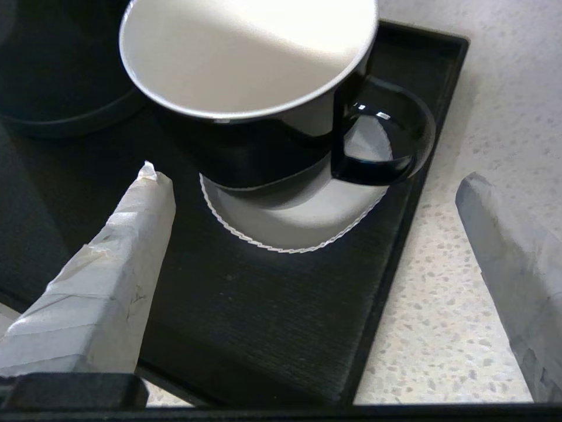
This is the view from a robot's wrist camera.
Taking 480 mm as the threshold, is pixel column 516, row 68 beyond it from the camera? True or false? False
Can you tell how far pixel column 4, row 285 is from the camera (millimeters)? 205 mm
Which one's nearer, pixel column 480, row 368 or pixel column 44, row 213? Pixel column 480, row 368
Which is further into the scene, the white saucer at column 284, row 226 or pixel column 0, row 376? The white saucer at column 284, row 226
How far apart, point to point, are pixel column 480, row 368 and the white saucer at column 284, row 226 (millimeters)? 113 mm
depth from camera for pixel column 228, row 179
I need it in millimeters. 157 mm
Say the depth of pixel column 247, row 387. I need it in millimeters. 173 mm
